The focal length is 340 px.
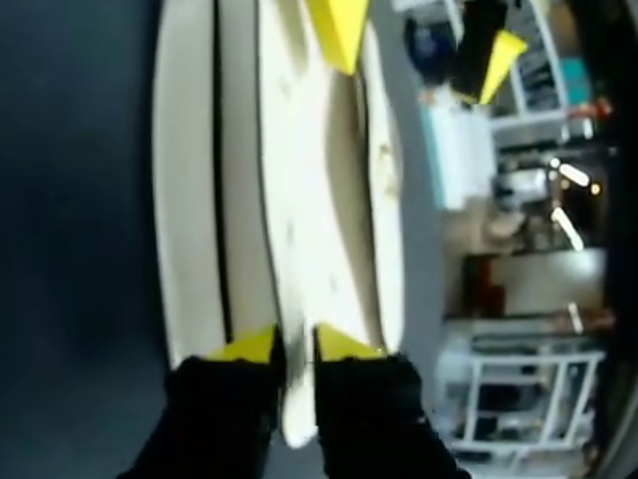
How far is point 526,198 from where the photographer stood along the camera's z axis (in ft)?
12.074

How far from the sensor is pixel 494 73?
126 millimetres

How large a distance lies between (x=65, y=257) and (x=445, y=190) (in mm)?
1750

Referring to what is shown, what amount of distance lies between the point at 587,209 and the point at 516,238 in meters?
1.067

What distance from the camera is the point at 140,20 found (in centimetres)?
10.9

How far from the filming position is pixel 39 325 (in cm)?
8.2

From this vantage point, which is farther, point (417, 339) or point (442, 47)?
point (442, 47)

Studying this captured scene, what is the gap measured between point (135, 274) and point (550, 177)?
4475 millimetres

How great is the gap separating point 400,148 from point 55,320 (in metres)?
0.368

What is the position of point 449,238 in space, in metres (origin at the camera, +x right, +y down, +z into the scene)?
(1.617, 0.021, 4.046)

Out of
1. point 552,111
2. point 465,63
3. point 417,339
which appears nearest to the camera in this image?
point 465,63

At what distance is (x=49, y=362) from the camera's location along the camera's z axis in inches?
3.28

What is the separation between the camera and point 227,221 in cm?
14.0

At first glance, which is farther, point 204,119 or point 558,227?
point 558,227

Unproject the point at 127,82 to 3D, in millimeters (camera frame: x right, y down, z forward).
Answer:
(-75, -60, 109)

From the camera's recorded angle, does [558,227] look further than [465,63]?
Yes

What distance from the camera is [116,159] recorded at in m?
0.108

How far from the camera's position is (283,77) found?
0.103m

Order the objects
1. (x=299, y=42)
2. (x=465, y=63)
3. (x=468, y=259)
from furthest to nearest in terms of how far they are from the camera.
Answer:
1. (x=468, y=259)
2. (x=465, y=63)
3. (x=299, y=42)

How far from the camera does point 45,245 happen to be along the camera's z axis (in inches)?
3.37

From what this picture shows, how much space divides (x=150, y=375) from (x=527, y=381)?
3.930 meters

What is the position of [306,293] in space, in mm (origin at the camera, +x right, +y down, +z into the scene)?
(-5, 20, 123)

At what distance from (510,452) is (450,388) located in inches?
53.45
